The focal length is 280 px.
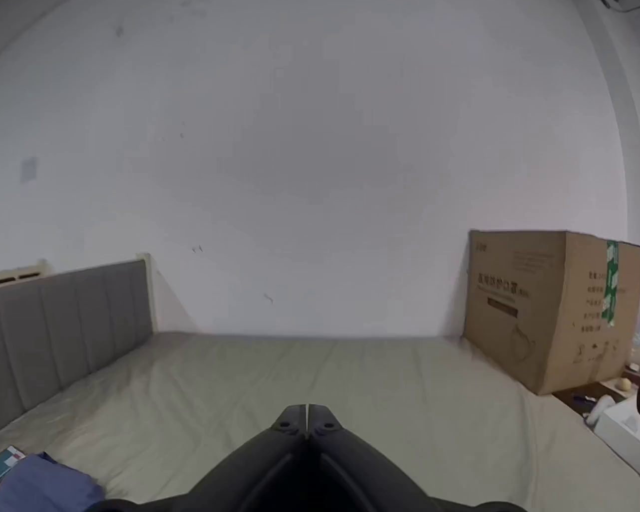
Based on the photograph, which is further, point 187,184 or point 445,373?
point 187,184

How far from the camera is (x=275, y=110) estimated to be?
117.3cm

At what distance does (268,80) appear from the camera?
1.163 meters

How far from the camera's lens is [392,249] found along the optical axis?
1209 millimetres

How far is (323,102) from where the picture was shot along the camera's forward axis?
1169mm

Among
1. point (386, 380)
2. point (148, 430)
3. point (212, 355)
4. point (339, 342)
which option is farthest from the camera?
point (339, 342)

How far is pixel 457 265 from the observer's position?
1212 mm

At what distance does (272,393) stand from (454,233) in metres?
1.012

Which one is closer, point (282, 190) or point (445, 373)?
point (445, 373)

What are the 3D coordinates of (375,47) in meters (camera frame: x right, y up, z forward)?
(0.277, 1.031, 1.145)

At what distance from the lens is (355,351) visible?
1.044 metres

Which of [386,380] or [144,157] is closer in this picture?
[386,380]

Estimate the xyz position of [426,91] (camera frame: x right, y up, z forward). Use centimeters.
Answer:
(50.4, 78.9, 115.5)

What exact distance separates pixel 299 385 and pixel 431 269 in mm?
787

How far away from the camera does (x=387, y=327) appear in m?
1.223

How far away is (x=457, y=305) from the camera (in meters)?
1.221

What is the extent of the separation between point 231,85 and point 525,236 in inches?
54.11

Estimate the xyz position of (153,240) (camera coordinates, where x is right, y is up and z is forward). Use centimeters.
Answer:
(-79.5, 9.0, 120.8)

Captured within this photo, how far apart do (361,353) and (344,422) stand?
0.445 metres

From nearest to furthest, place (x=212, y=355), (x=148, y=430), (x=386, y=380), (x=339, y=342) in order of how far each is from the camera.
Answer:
1. (x=148, y=430)
2. (x=386, y=380)
3. (x=212, y=355)
4. (x=339, y=342)

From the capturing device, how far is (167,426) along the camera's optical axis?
20.05 inches

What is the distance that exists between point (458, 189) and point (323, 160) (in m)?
0.622

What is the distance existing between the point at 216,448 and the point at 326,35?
1659 millimetres
